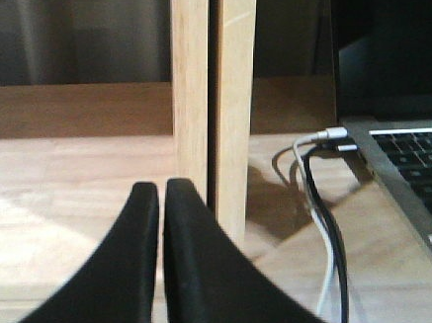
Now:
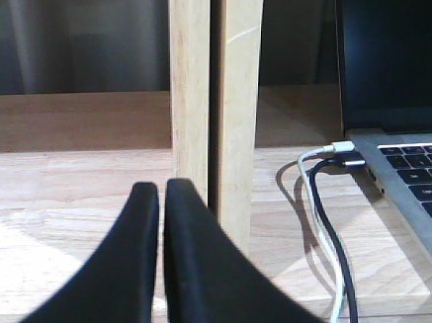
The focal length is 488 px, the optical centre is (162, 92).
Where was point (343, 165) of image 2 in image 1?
[336, 150]
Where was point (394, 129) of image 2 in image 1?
[386, 117]
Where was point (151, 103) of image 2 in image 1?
[154, 93]
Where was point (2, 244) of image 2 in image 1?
[13, 221]
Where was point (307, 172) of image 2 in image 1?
[302, 156]
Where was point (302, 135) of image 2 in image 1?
[298, 123]
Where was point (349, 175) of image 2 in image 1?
[341, 159]
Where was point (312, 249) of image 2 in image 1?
[305, 227]
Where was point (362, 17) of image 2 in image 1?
[355, 9]
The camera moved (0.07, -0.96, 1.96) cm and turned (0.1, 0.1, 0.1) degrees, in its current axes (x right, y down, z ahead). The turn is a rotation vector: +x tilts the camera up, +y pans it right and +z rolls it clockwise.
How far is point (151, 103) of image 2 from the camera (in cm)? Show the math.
Match in image 1: (154, 93)
Lens distortion: small
With the camera's turn undone = (154, 93) rotated by (-0.1, -0.1, -0.1) degrees = (153, 94)
Shift in y = 94 - 103 = -9 px, too small to triangulate
Depth by eye: about 54.3 cm
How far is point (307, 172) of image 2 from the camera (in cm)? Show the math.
Match in image 1: (302, 156)
Lens distortion: small
With the camera's turn undone = (302, 156) rotated by (-0.1, -0.1, -0.1) degrees = (301, 157)
Shift in y = 157 - 172 = -15 px
Pixels from centre = 157 - 92 = 65 px
Depth = (focal length * move down - pixels from centre * move ahead) / shift = (488 * (-0.96) - 65 * 1.96) / (-15) = (-468.48 - 127.4) / (-15) = -595.88 / (-15) = 39.7 cm
